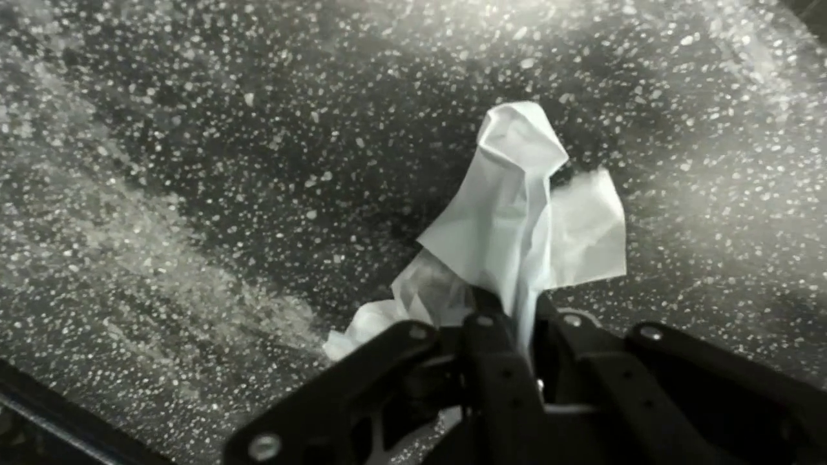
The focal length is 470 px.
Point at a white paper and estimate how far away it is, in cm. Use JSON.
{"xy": [521, 239], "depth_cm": 14.7}
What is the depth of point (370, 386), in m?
0.10
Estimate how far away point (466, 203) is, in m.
0.17
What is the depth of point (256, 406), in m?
0.22
